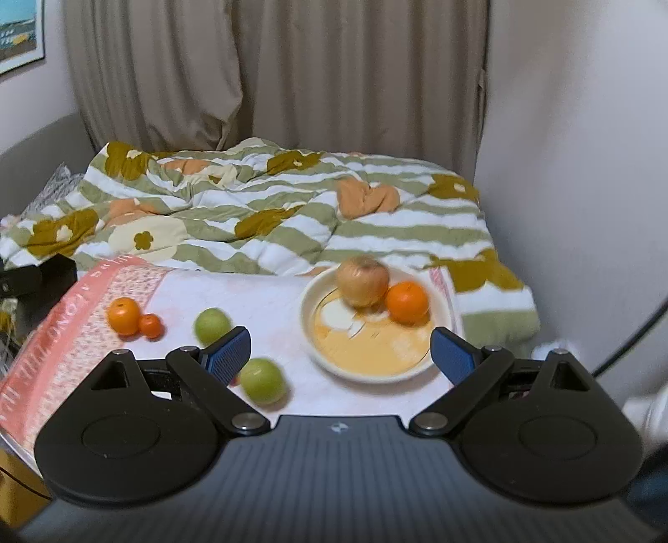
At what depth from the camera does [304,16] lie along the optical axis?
42.05 inches

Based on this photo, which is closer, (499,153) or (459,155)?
(499,153)

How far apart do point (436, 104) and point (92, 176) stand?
62.36 inches

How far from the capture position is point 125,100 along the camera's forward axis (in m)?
1.216

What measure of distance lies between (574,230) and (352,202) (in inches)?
26.44

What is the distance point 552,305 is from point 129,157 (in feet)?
5.316

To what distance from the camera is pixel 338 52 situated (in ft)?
3.862

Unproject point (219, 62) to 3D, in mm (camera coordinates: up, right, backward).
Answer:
(865, -524, -1110)

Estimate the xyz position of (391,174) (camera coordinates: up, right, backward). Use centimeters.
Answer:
(32.4, 20.9, -118.2)

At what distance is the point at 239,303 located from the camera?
1.453 feet

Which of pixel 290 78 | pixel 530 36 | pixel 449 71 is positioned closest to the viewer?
pixel 530 36

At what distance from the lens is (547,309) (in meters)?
0.762

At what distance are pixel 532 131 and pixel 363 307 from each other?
861mm

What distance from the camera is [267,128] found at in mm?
1426

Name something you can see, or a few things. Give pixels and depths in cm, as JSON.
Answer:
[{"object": "smooth orange", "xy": [407, 302], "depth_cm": 39.3}, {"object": "russet apple", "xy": [362, 282], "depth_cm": 39.8}]

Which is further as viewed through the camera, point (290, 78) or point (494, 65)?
point (290, 78)

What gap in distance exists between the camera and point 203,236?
86.3 centimetres

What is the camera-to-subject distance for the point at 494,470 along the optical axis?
1.54 inches
